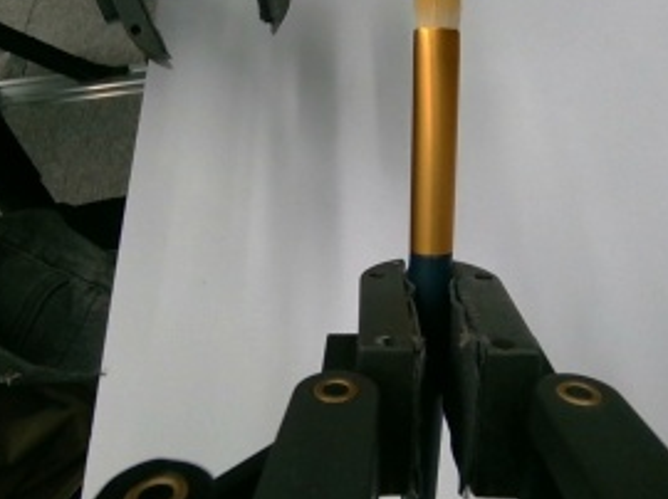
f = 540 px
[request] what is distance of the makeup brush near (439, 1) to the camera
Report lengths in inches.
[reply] 3.4 in
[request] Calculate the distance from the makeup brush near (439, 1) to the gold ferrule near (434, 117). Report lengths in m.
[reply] 0.018 m
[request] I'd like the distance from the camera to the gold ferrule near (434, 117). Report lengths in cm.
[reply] 8.8 cm
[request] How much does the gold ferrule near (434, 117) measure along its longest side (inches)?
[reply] 1.4 in
